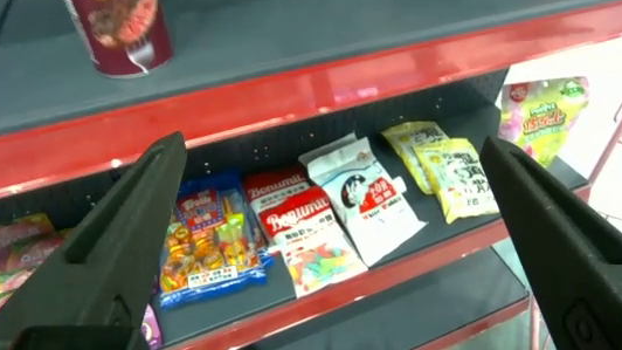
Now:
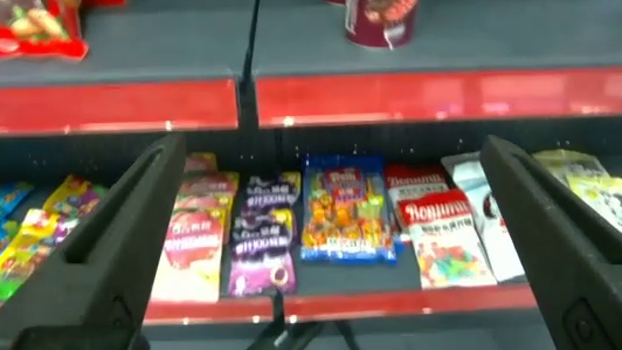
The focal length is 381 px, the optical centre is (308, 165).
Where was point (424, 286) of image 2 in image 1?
[299, 294]
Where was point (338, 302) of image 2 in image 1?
[214, 341]
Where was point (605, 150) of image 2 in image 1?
[441, 114]
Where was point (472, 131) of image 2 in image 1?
[319, 124]
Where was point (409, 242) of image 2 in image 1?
[278, 253]
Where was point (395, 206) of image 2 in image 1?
[259, 219]
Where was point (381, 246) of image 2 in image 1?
[247, 267]
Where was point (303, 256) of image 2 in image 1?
[164, 303]
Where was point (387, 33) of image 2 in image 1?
[133, 56]
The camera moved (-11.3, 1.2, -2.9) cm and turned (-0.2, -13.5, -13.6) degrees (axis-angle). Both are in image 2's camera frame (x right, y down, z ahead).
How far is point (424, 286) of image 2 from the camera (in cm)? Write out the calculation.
In image 1: (299, 294)
Lens distortion: small
Without the rotation = (299, 294) rotated by (0.2, 13.5, 13.6) degrees = (358, 299)
Parallax in x = 358 − 424 = -66 px
Pixels from centre = 358 − 308 = 50 px
Depth = (focal length × move right − pixels from centre × move ahead) ÷ parallax = (381 × (-11.3) − 50 × (-2.9)) ÷ (-66) = (-4305.3 − (-145)) ÷ (-66) = -4160.3 ÷ (-66) = 63.0 cm
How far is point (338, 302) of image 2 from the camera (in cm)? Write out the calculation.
In image 1: (214, 341)
Lens distortion: small
Without the rotation = (214, 341) rotated by (0.2, 13.5, 13.6) degrees = (268, 317)
Parallax in x = 268 − 338 = -70 px
Pixels from centre = 268 − 308 = -40 px
Depth = (focal length × move right − pixels from centre × move ahead) ÷ parallax = (381 × (-11.3) − (-40) × (-2.9)) ÷ (-70) = (-4305.3 − 116) ÷ (-70) = -4421.3 ÷ (-70) = 63.2 cm
